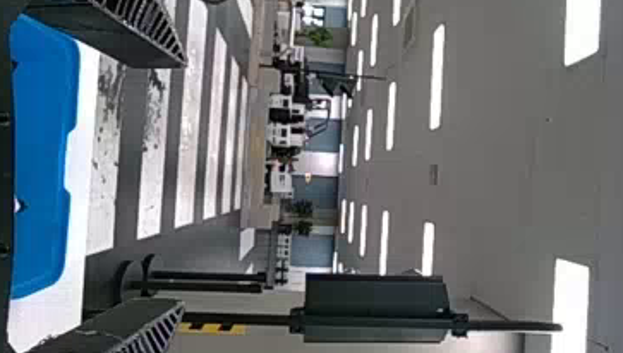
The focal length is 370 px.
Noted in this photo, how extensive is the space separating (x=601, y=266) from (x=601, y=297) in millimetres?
157

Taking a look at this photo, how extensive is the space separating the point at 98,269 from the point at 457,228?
304.4 centimetres

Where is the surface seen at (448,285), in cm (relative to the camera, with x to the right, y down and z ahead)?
(141.2, 112.2, 373.4)

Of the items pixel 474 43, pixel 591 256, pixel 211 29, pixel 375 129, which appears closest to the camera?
pixel 591 256

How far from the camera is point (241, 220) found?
639.7cm

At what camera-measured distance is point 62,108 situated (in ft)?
1.603

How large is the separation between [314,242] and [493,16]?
9348 mm

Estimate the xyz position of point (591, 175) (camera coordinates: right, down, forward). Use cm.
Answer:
(152.8, -0.5, 195.0)

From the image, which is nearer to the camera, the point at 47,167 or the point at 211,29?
the point at 47,167

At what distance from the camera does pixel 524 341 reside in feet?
7.853

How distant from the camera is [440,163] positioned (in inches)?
163.89

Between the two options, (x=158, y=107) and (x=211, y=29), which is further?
(x=211, y=29)

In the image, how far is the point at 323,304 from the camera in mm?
1768

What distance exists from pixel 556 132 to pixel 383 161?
4.705 meters

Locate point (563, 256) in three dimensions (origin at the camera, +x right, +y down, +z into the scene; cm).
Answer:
(149.4, 47.3, 211.5)

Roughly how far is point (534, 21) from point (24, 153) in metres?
3.028

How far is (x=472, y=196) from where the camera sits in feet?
10.927

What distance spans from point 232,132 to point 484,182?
3501 millimetres

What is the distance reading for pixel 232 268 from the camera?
229.10 inches

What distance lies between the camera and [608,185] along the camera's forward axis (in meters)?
1.826

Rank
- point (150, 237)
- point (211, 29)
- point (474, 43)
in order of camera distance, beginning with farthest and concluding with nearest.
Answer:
point (211, 29) > point (474, 43) > point (150, 237)

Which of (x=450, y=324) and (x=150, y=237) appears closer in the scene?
(x=450, y=324)

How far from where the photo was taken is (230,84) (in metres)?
5.126
